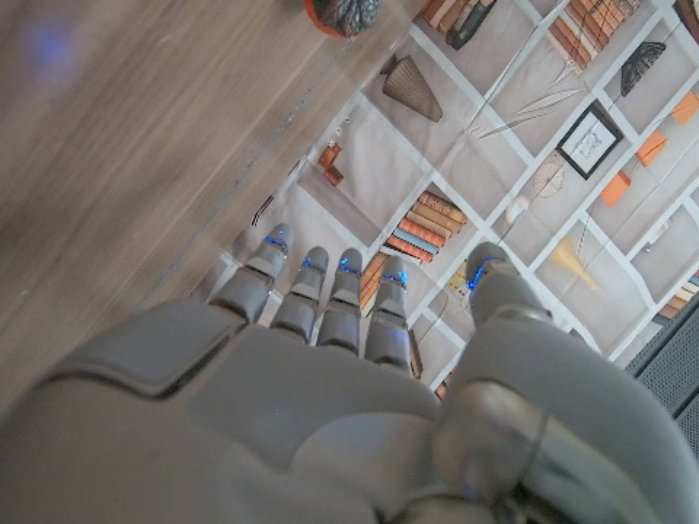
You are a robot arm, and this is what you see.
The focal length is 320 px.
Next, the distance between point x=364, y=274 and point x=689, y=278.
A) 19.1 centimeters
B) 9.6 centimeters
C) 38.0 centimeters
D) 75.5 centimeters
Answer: D
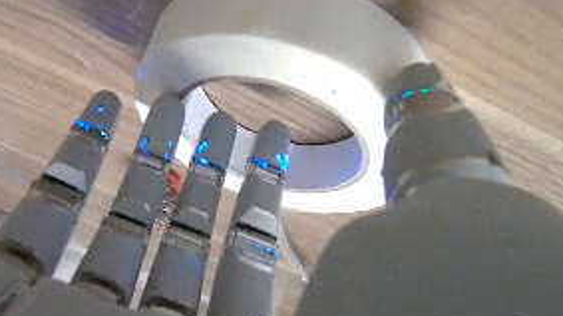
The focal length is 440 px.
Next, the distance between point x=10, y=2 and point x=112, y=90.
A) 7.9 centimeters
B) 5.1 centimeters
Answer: B
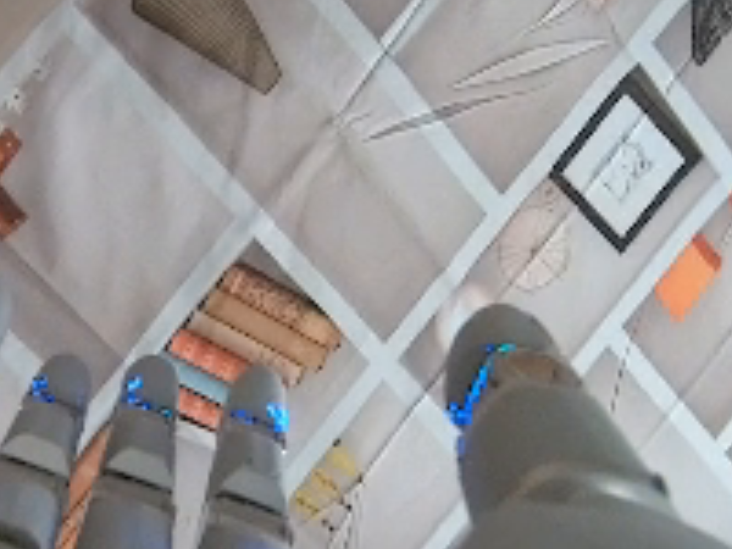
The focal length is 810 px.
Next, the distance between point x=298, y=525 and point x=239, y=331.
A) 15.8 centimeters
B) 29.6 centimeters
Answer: A
